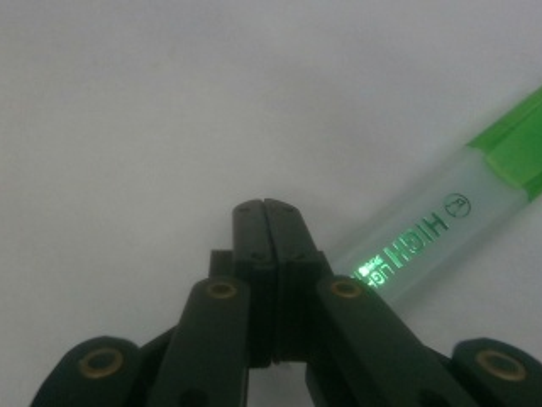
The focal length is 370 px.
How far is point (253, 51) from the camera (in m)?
0.14
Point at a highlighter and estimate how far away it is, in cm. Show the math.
Position in the image: (527, 148)
Opposite edges: (447, 161), (495, 223)
Size in pixels = sqrt((495 - 447)^2 + (223 - 161)^2) = 78 px
Actual size ≈ 2.1 cm
Depth = focal length * actual size / size in pixels = 370 * 2.1 / 78 = 10.0 cm
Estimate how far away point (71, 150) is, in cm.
13.6
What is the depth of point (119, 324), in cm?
11.7
